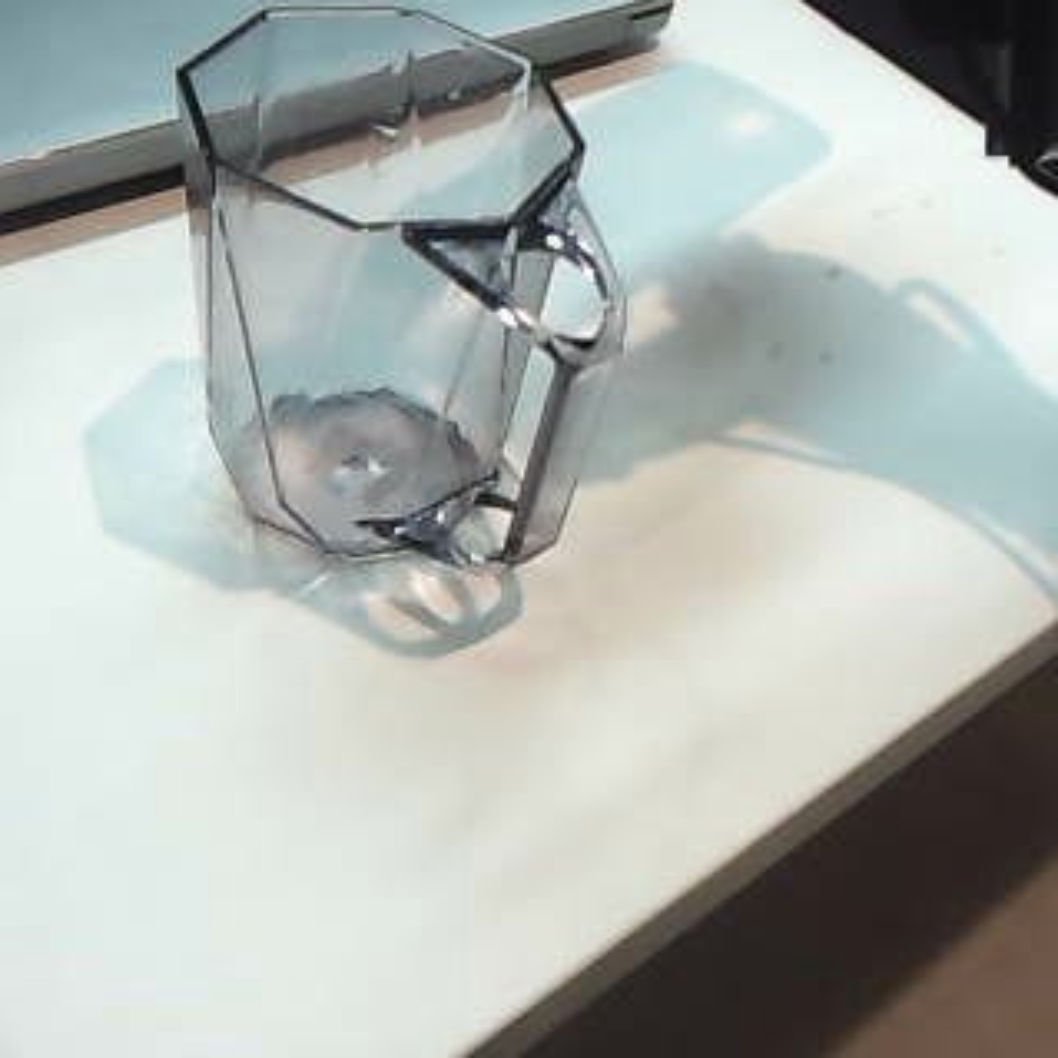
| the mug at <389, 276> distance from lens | 28.9 cm |
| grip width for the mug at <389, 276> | 8.9 cm |
